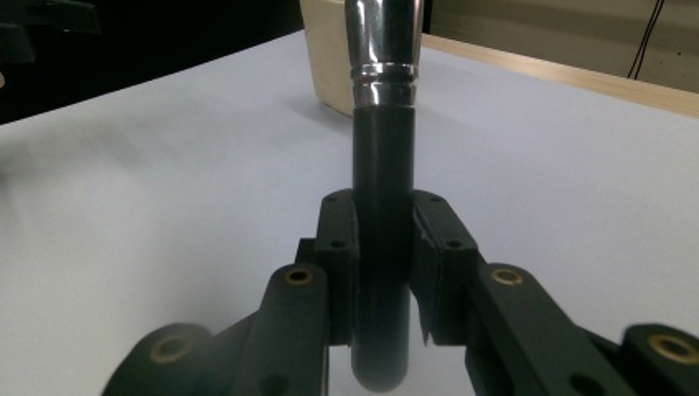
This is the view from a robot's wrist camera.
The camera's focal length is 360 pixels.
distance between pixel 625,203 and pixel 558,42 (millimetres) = 1334
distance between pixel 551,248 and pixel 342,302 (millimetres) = 189
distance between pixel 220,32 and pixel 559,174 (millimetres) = 699
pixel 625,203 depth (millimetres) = 235
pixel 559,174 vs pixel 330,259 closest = pixel 330,259
